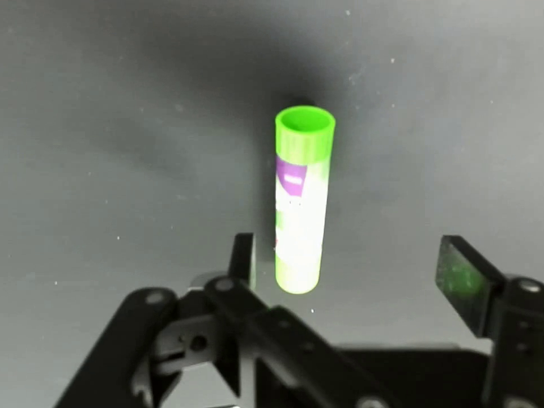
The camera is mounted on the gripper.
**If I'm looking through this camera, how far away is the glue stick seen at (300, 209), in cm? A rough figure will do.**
About 19 centimetres.

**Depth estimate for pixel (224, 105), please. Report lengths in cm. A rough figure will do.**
About 19 centimetres.

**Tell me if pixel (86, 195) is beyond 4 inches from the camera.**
Yep.

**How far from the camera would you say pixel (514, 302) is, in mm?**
About 110 millimetres.

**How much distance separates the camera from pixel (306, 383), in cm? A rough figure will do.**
About 8 centimetres.

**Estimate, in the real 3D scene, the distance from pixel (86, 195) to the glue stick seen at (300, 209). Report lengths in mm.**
About 110 millimetres.

